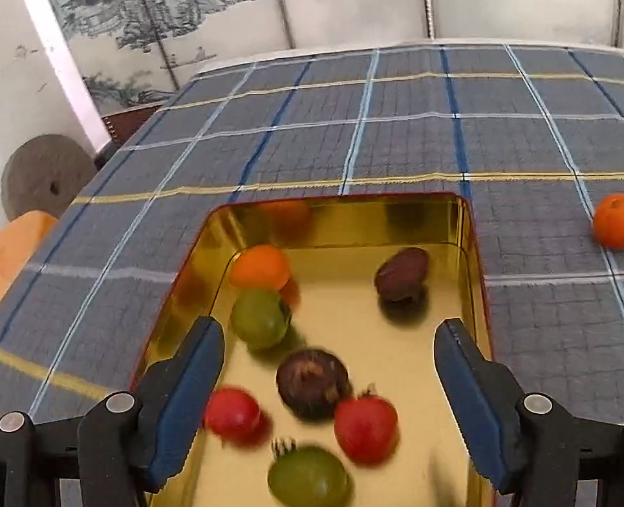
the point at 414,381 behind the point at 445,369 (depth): 4.2 inches
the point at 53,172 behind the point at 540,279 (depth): 43.4 inches
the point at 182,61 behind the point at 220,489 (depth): 42.0 inches
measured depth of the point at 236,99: 20.5 inches
